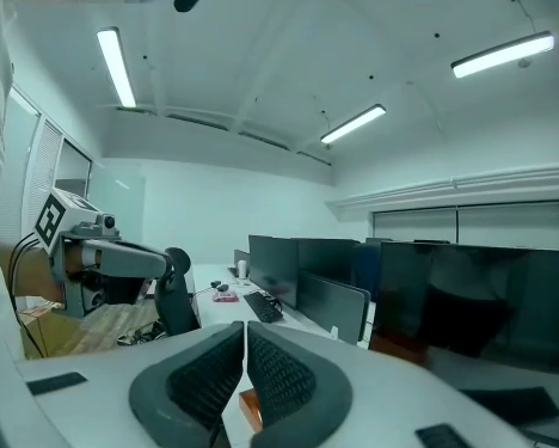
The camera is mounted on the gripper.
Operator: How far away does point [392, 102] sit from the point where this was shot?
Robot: 2.54 m
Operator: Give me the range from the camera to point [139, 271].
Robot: 0.16 m
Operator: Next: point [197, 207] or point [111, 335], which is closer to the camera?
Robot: Point [111, 335]
